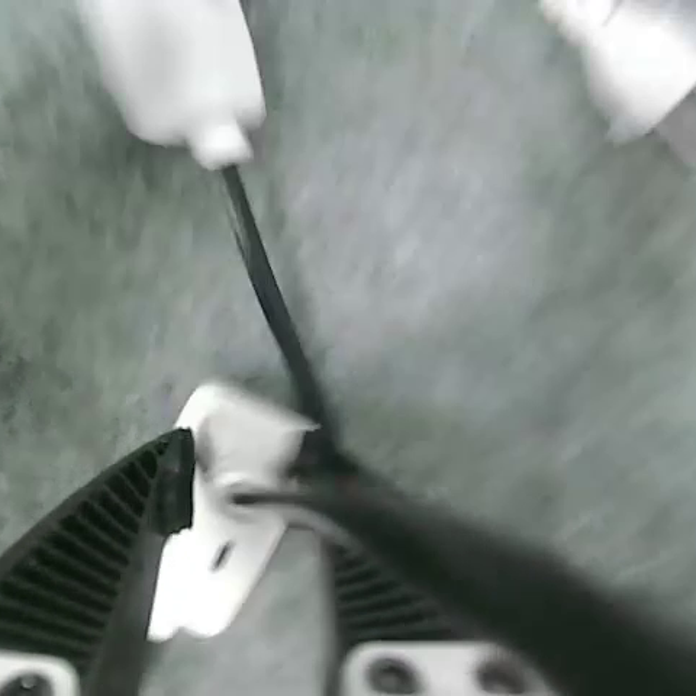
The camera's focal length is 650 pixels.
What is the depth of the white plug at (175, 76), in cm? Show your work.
Real size ~ 3.3 cm
Edge pixels: (112, 95), (254, 54)
Size in pixels = sqrt((254 - 112)**2 + (95 - 54)**2) = 148 px
Distance = focal length * real size / size in pixels = 650 * 3.3 / 148 = 14.5 cm
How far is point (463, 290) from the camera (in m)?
0.153
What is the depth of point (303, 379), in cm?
15.3
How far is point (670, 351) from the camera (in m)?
0.154
